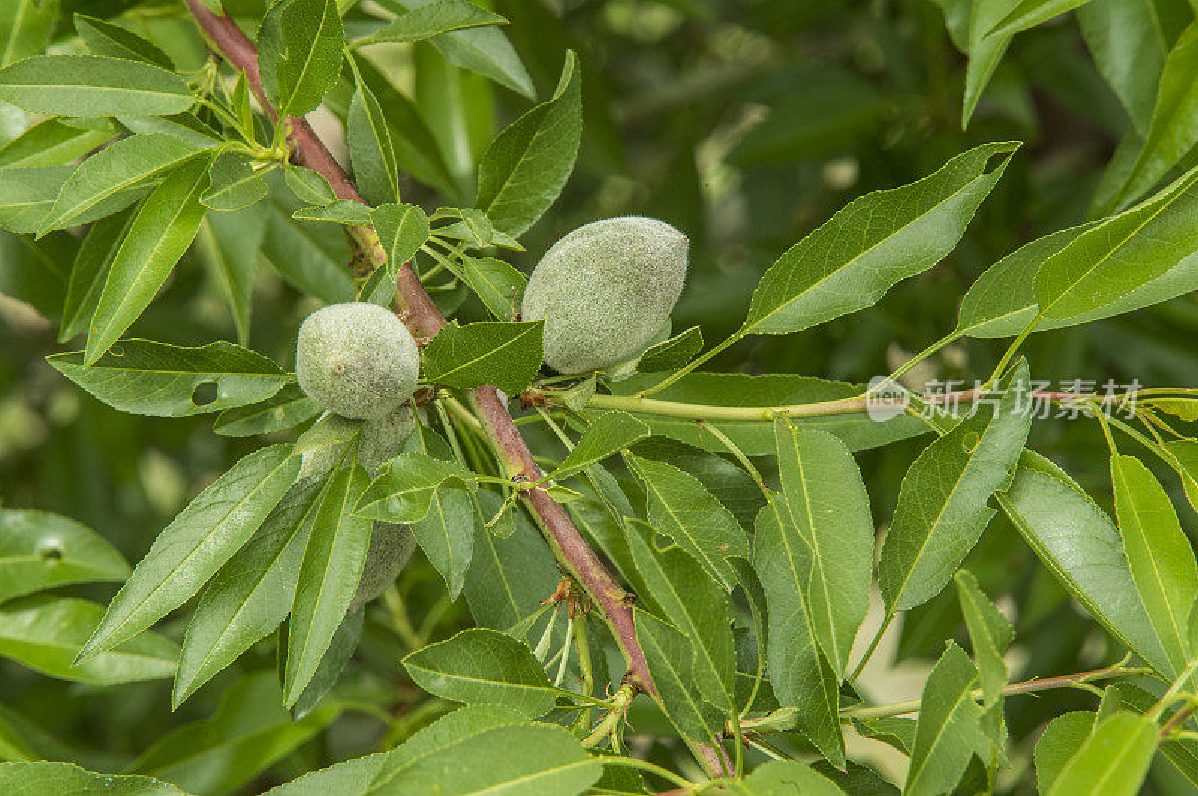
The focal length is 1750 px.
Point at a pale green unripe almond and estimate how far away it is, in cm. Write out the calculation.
Location: (605, 291)
Edges: (545, 347), (676, 229)
Size in pixels = √((676 - 545)² + (347 - 229)²) = 176 px
Physical size ≈ 3.4 cm
Distance = focal length · physical size / size in pixels = 1750 · 3.4 / 176 = 33.8 cm
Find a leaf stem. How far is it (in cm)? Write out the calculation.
Location: (694, 362)
Edges: (640, 395), (743, 332)
Size in pixels = √((743 - 640)² + (395 - 332)²) = 121 px
Physical size ≈ 2.4 cm
Distance = focal length · physical size / size in pixels = 1750 · 2.4 / 121 = 34.7 cm
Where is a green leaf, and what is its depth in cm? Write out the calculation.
Location: (875, 244)
Edges: (740, 331), (1016, 145)
Size in pixels = √((1016 - 740)² + (331 - 145)²) = 333 px
Physical size ≈ 6.4 cm
Distance = focal length · physical size / size in pixels = 1750 · 6.4 / 333 = 33.6 cm
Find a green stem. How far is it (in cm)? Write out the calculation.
Location: (909, 708)
Edges: (730, 729), (1149, 669)
Size in pixels = √((1149 - 730)² + (729 - 669)²) = 423 px
Physical size ≈ 7.8 cm
Distance = focal length · physical size / size in pixels = 1750 · 7.8 / 423 = 32.3 cm
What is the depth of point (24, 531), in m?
0.439
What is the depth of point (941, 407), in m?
0.338
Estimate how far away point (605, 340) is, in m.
0.341
